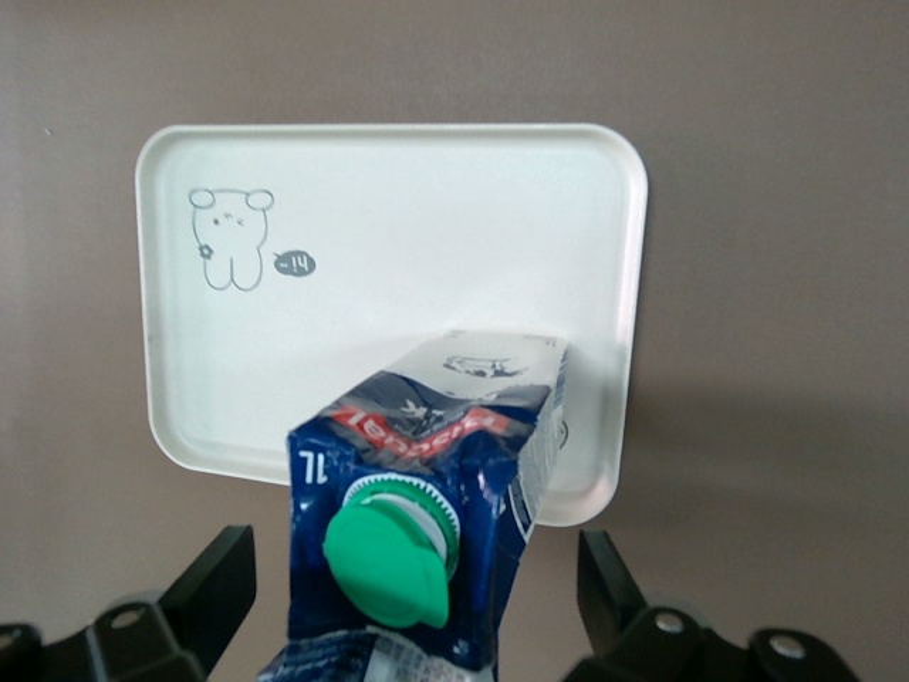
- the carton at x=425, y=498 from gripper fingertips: 3.5 cm
